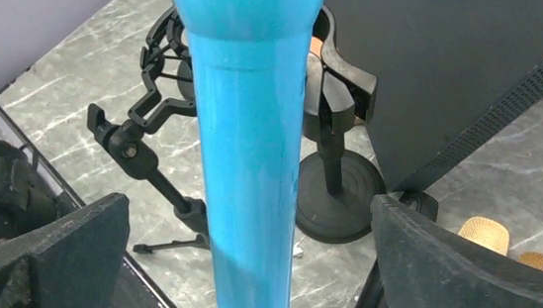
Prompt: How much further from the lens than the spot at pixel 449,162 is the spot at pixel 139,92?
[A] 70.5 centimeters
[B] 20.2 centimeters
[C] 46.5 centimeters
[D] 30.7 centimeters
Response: B

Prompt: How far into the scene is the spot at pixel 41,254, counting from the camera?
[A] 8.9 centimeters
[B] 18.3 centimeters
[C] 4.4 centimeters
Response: A

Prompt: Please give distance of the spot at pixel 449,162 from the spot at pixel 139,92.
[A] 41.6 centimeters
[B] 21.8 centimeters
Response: A

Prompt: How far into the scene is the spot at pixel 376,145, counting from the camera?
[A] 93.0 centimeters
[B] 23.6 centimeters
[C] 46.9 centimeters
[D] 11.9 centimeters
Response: C

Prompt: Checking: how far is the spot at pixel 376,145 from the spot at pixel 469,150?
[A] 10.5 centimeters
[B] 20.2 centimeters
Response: A

